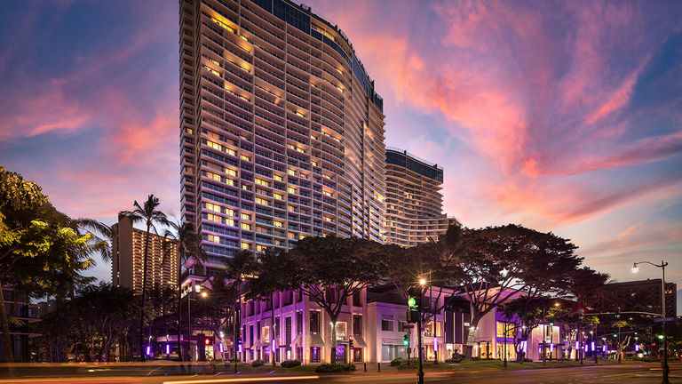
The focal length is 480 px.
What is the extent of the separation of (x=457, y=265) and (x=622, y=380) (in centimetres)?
2491

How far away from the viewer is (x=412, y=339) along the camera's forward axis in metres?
71.4

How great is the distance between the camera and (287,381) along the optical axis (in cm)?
3241

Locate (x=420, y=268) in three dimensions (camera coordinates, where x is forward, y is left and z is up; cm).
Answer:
(5691, -941, -899)

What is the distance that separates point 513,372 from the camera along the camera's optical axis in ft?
164

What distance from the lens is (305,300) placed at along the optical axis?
64.1 m

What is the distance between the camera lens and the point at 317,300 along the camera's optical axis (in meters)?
56.7

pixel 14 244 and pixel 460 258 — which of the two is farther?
pixel 460 258

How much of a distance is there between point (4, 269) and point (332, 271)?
30.0 m

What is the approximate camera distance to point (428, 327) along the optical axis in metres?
76.2

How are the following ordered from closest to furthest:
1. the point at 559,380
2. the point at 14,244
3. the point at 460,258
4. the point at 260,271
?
the point at 14,244 → the point at 559,380 → the point at 460,258 → the point at 260,271

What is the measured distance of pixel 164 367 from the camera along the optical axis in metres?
53.2

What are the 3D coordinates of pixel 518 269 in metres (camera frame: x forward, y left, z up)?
(61.91, -22.82, -10.01)

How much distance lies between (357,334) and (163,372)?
29795mm

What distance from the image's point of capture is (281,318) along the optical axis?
71938 millimetres

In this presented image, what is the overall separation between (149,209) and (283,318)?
27.5 m

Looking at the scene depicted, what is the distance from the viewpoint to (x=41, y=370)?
35219 millimetres

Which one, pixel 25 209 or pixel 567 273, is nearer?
pixel 25 209

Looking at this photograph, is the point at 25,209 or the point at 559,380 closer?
the point at 25,209

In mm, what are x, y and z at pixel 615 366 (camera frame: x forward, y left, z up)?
(67812, -38778, -24620)

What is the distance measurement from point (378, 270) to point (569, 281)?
30.2 m

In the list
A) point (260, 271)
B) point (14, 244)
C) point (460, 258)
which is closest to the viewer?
point (14, 244)

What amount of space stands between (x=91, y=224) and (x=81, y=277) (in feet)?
15.8
